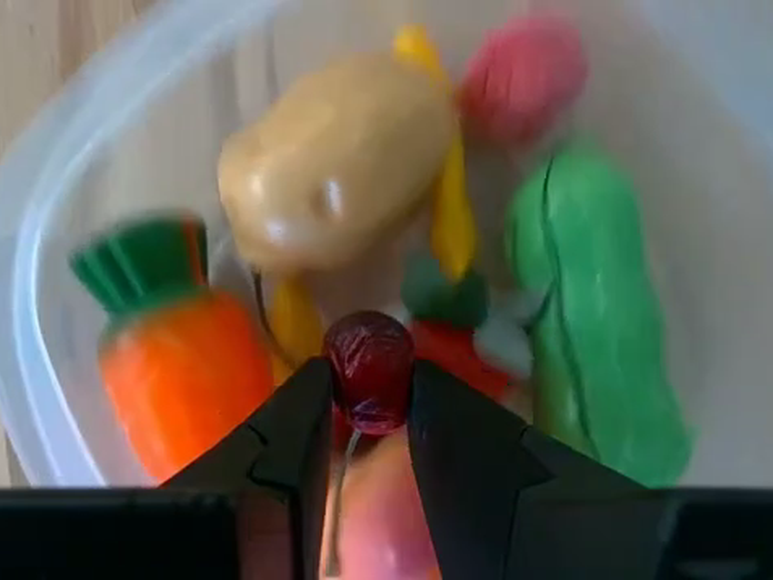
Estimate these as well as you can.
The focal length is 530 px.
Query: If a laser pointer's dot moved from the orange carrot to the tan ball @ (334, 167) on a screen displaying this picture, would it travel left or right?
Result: Right
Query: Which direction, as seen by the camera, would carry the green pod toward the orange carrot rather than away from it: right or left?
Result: Left
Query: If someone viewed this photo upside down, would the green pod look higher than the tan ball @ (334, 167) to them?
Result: Yes
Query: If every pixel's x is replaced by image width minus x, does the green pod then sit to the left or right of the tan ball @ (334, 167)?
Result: Left
